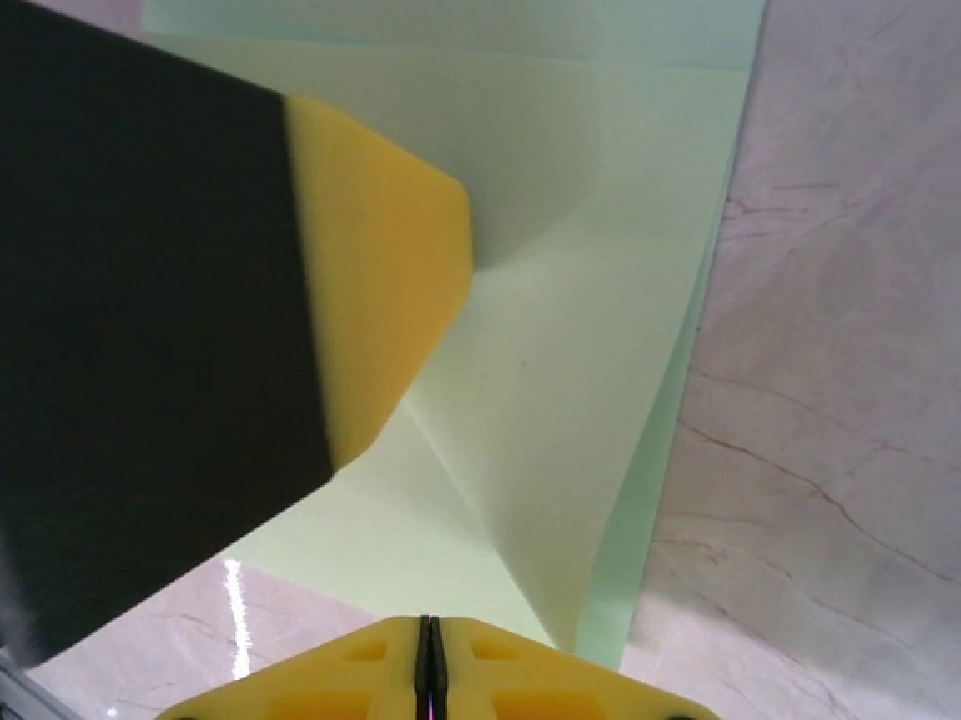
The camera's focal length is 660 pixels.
> How far am I from the part-folded mint-green paper at (499, 507), measured at the fingertips, in metres? Return JSON.
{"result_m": 0.027}
